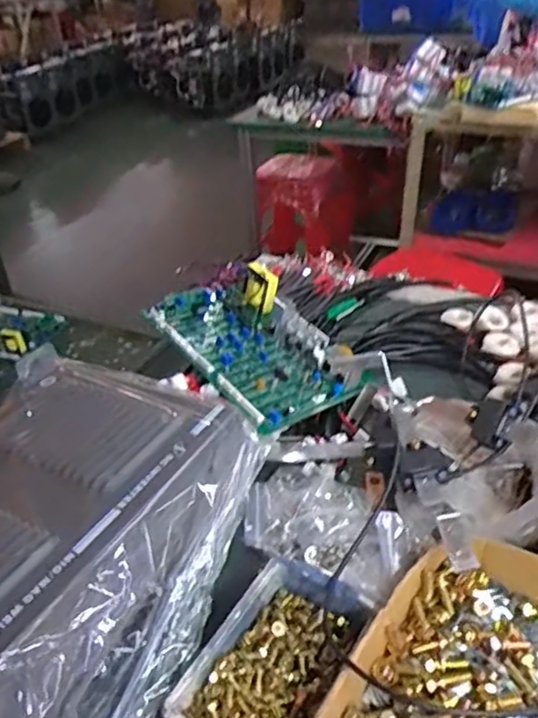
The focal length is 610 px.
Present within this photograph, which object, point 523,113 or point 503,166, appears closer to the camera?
point 523,113

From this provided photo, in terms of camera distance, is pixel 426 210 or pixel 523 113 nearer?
pixel 523 113

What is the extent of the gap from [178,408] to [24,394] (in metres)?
0.153

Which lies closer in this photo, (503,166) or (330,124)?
(330,124)

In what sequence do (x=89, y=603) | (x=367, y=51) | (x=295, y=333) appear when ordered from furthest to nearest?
(x=367, y=51) → (x=295, y=333) → (x=89, y=603)

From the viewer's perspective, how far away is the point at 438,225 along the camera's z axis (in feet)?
5.865

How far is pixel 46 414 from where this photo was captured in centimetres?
50.4

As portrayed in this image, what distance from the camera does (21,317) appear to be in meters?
1.379

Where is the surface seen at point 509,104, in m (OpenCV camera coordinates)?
(0.558, -0.591, 1.408)

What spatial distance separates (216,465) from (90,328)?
1.030 m

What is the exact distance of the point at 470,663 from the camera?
41.9 centimetres

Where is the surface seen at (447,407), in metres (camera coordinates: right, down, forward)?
(0.173, 0.047, 0.594)

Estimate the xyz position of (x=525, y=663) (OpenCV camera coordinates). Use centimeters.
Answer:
(17.5, 20.7, 42.2)

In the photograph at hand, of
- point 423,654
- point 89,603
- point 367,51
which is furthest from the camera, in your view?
point 367,51

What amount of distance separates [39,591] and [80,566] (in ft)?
0.086

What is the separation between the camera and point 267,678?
0.421 metres

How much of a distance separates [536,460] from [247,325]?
0.342 m

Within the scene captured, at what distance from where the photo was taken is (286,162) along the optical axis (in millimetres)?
2134

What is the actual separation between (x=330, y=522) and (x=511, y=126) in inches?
49.52

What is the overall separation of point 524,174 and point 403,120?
1.932ft

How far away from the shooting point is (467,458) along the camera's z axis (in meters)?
0.538

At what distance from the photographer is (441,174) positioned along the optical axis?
2140mm

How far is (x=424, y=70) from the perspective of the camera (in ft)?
5.482
